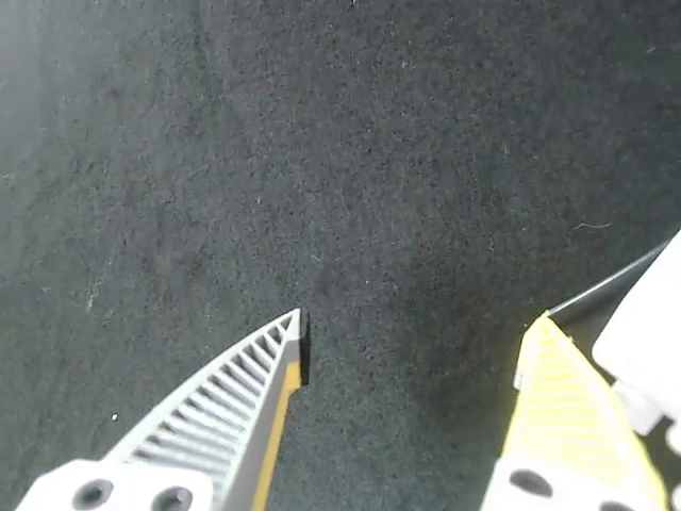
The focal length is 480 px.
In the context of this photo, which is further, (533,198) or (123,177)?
(123,177)

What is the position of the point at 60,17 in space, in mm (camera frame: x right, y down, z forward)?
(-147, -127, 264)

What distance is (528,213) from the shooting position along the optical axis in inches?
5.75

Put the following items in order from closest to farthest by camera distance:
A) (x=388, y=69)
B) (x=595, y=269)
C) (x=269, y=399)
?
(x=269, y=399), (x=595, y=269), (x=388, y=69)

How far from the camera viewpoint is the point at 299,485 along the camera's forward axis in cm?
15.8

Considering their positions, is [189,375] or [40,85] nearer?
[189,375]

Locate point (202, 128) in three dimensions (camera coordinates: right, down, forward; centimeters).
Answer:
(-5.4, -5.1, 20.6)

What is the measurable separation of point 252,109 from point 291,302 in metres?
0.082

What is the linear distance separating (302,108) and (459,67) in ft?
0.194

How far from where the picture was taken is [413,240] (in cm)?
15.9

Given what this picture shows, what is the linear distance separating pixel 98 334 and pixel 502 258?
0.166 m

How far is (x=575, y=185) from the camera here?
0.467ft

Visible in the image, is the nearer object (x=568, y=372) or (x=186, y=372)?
(x=568, y=372)

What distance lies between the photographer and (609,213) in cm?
13.7

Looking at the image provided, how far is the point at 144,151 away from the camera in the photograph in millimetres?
217

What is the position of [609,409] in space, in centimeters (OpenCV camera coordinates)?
(5.2, 3.0, 9.1)

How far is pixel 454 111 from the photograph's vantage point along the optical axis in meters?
0.162

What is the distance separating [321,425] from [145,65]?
7.09 inches

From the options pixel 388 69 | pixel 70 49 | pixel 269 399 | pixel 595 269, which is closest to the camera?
pixel 269 399

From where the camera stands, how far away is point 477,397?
0.464ft

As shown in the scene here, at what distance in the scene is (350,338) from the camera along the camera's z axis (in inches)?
6.33

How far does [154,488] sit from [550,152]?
0.445 feet

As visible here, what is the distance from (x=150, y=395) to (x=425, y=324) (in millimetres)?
112
